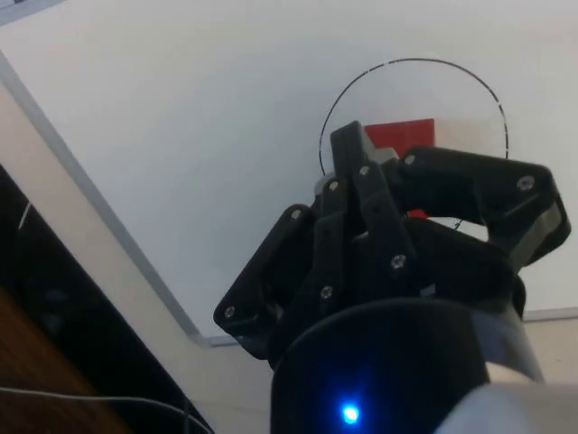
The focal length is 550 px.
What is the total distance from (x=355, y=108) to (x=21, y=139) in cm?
29.0

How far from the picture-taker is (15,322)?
92.1 cm

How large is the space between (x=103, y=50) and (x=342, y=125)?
0.594 feet

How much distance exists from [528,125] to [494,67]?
0.161ft

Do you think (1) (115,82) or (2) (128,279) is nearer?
(1) (115,82)

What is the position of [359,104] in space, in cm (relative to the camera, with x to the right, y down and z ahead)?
(4.8, -8.5, 38.4)

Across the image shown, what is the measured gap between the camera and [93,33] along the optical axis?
15.46 inches

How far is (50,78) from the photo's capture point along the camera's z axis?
42.6 cm

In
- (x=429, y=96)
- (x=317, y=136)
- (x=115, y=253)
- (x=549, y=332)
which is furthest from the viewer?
(x=115, y=253)

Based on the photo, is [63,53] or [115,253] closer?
[63,53]

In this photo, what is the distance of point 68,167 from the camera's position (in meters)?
0.485

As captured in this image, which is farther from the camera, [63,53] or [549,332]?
[549,332]

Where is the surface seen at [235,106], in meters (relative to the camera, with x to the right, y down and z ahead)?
(-0.041, -0.089, 0.406)

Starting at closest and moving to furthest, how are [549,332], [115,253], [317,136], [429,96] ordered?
[429,96], [317,136], [549,332], [115,253]

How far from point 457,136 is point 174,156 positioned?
0.726 feet

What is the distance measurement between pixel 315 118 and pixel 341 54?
5.2cm

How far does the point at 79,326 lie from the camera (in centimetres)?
88.3

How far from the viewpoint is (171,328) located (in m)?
0.624

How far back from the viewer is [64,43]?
0.403m

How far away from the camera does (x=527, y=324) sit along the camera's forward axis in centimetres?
50.0

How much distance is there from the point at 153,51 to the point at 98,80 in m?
0.056

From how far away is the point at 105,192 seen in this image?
0.495m

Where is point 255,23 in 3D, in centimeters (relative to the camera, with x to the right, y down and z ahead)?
(-2.3, -13.3, 36.2)
